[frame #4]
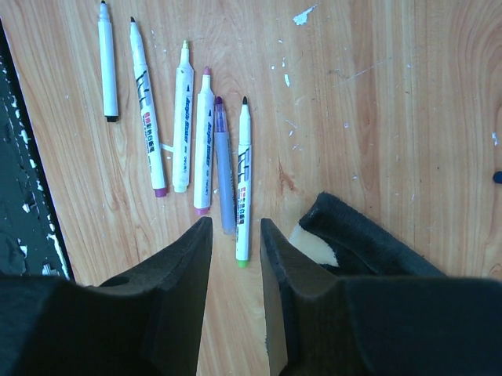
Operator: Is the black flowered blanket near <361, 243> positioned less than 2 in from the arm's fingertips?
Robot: No
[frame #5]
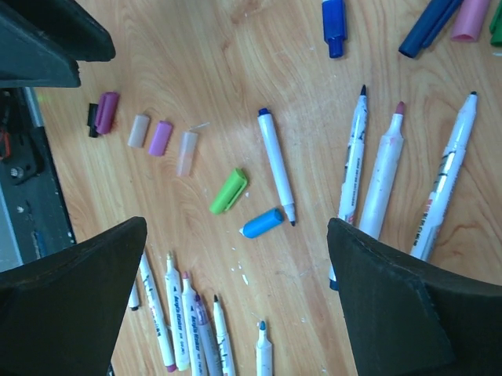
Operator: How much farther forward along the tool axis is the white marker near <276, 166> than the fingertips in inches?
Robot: 2.8 in
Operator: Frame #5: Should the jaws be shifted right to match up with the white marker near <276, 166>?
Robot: Yes
